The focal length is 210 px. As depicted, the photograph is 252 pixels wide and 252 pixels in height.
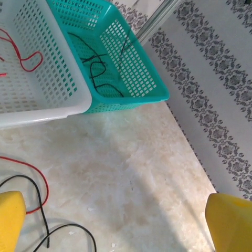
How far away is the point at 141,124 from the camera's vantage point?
1.912ft

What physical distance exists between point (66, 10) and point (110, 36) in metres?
0.146

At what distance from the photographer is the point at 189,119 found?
761mm

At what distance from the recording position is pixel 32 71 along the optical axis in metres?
0.411

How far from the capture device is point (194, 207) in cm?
54.8

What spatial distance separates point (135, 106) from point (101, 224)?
29.7 centimetres

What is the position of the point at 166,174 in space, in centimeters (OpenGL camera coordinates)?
(10.4, -12.6, -54.3)

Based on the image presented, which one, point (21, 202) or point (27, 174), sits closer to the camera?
point (21, 202)

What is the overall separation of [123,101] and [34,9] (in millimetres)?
264

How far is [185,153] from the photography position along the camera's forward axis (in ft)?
2.138

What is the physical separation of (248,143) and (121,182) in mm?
439

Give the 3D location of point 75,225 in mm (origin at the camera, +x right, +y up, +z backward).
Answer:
(-82, -162, -328)

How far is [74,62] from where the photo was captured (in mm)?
367

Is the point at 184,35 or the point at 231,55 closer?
the point at 231,55

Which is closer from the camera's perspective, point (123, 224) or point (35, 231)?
point (35, 231)

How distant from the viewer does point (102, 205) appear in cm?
38.1

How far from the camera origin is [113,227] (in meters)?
0.372

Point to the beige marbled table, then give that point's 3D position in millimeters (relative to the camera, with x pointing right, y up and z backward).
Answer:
(121, 173), at (-9, -103, -450)
